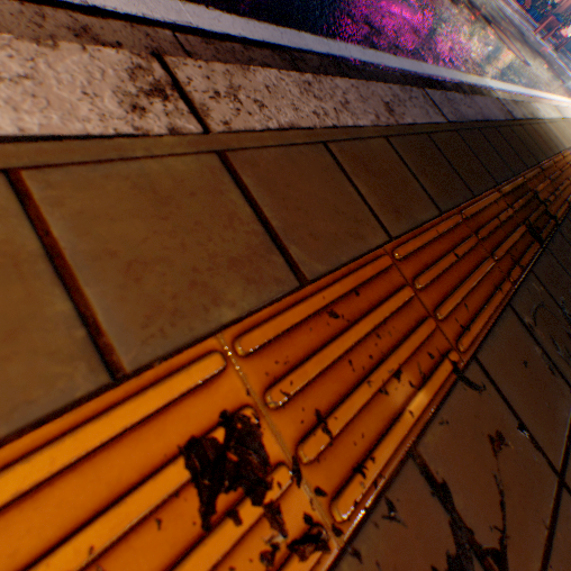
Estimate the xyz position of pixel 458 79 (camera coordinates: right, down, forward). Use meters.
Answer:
(1.58, -1.89, 3.08)

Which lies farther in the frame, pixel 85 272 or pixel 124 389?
pixel 85 272

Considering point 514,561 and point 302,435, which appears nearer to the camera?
point 302,435

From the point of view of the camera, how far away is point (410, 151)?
1.24 metres

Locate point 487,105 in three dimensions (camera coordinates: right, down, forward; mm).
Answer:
(1357, -1213, 2254)

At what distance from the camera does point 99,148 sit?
1.93 feet

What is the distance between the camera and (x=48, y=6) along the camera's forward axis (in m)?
0.94

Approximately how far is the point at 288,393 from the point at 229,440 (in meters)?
0.11

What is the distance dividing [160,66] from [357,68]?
151 cm

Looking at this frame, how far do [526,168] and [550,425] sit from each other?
173 centimetres

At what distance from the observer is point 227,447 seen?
1.57ft

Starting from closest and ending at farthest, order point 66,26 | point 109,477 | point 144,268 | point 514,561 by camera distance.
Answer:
point 109,477 → point 144,268 → point 514,561 → point 66,26

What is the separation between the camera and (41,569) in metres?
0.35

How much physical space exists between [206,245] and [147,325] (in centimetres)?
17

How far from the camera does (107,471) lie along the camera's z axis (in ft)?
1.36

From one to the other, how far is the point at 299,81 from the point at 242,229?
642 millimetres

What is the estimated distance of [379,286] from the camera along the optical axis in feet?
2.61

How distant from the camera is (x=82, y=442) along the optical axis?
1.34ft

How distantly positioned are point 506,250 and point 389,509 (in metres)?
1.05

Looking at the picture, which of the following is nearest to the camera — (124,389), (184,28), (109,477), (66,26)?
(109,477)

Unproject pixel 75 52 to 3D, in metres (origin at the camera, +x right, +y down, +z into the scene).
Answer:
(-0.38, -0.42, 0.65)

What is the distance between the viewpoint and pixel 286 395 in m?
0.55
